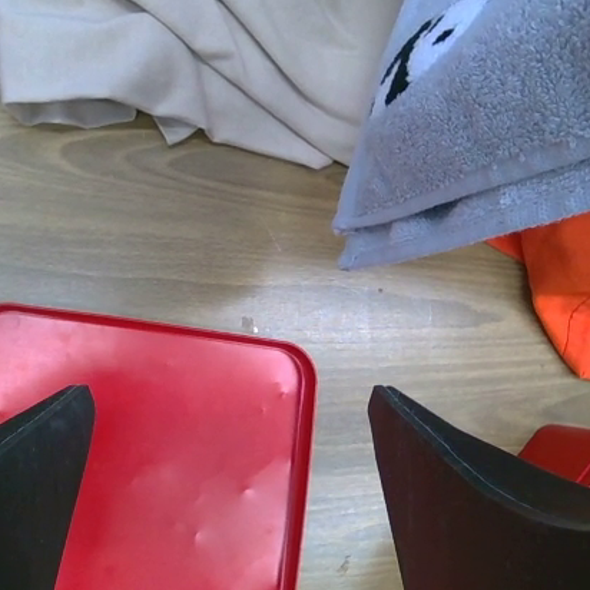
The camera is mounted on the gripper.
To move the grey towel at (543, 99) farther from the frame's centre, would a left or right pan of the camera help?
Left.
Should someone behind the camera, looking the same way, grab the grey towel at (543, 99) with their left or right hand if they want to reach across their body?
Left.
